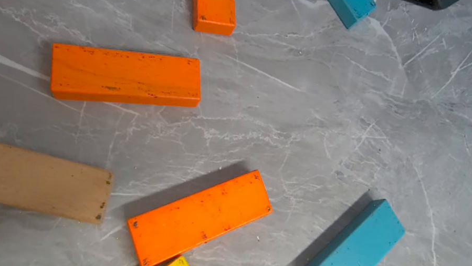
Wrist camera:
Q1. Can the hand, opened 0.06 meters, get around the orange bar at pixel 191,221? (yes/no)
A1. Yes

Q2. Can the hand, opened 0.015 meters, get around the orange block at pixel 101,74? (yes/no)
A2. No

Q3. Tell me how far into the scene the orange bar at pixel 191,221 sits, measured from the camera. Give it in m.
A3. 0.218

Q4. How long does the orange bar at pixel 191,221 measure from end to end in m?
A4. 0.088

